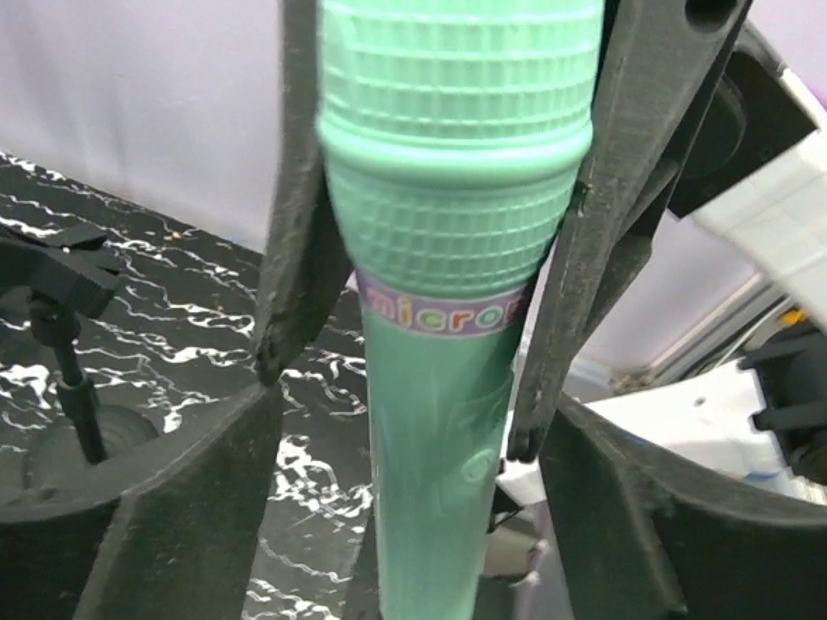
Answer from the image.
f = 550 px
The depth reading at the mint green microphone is 8 centimeters.
